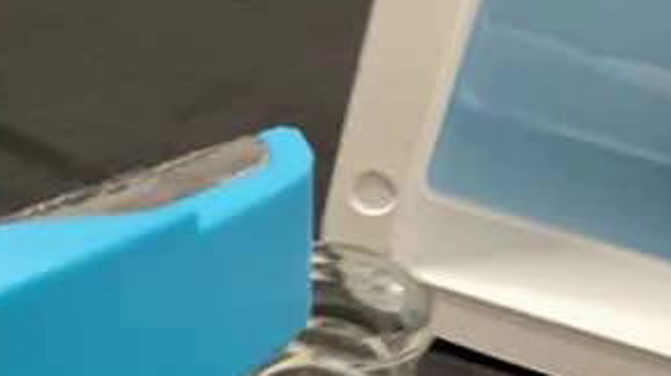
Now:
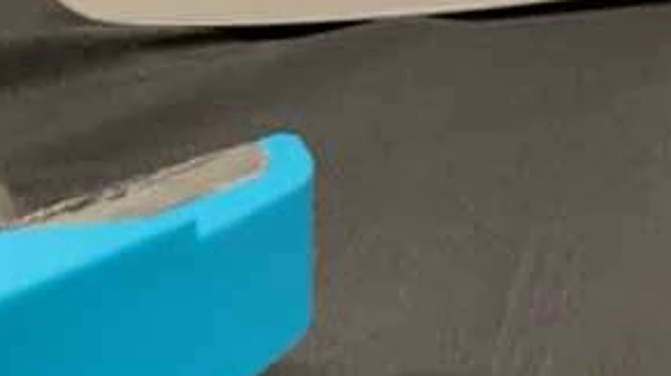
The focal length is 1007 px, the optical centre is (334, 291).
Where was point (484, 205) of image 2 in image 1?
out of view
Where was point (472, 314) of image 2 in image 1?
out of view
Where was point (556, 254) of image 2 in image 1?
out of view
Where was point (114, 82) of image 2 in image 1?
hidden
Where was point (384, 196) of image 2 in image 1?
out of view
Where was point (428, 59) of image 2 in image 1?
out of view
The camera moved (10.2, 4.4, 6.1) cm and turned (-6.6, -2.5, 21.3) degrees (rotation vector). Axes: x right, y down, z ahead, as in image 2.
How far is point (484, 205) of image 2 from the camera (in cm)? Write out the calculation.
Match in image 1: out of view, so can't triangulate
Depth by eye ≈ 26.3 cm
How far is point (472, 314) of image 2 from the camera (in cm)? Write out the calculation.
Match in image 1: out of view, so can't triangulate
Depth by eye ≈ 23.1 cm
